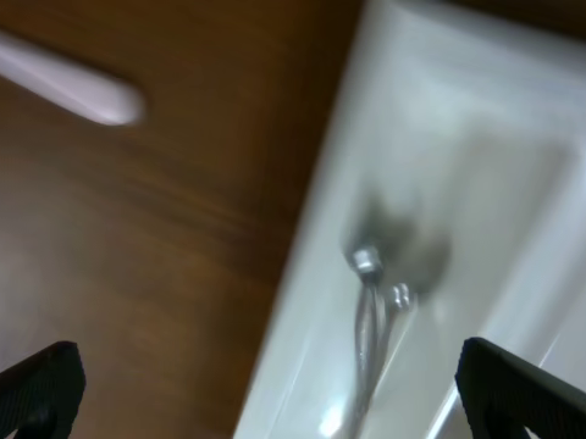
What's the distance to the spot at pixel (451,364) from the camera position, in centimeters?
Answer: approx. 24.4 cm
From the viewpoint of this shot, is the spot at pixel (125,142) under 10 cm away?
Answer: nope
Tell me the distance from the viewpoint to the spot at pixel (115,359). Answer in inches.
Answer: approx. 9.8 in
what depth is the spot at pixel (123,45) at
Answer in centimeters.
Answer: approx. 19.9 cm
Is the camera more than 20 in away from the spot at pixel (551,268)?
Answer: nope
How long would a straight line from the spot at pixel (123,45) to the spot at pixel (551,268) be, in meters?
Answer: approx. 0.262 m
